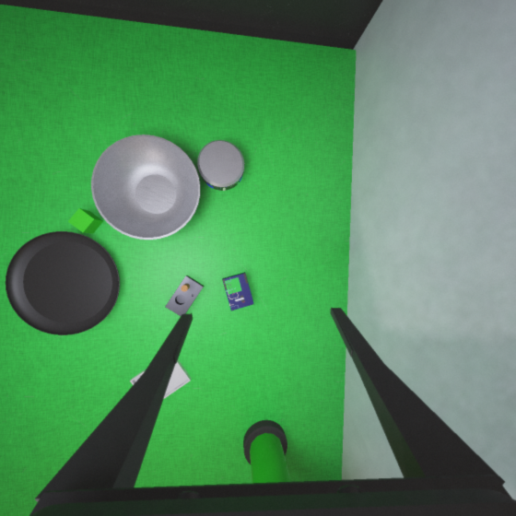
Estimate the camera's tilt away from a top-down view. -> 7°
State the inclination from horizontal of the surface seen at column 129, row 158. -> 49°
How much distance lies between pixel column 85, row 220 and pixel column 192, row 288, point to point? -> 8.5 in
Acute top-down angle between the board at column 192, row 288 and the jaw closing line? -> 54°
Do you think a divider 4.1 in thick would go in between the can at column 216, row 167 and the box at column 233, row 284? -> yes
